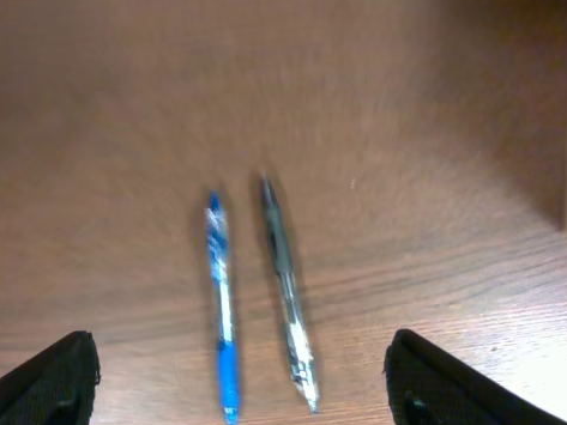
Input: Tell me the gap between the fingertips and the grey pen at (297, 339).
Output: The distance from the fingertips to the grey pen at (297, 339) is 0.141 metres.
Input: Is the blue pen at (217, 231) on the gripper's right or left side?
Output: To reach the blue pen at (217, 231), the hand has to go left.
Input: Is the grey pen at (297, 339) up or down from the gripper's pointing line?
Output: In the end effector's frame, pointing straight at the grey pen at (297, 339) requires the gripper to move down.
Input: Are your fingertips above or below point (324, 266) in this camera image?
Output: The fingertips appear below point (324, 266) in the camera image.
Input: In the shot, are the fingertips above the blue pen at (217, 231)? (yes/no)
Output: No.
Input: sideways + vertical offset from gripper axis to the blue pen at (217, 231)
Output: Aligning the claw with the blue pen at (217, 231) in the end effector's frame takes 0.018 metres to the left and 0.036 metres down.
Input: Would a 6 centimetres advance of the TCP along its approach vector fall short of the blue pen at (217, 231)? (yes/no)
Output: Yes.
